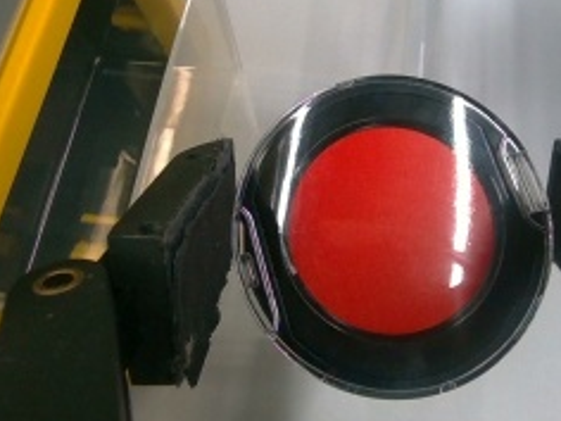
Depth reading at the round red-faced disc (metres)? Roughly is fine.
0.08 meters.

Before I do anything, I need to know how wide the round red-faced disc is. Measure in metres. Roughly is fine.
0.03 meters.

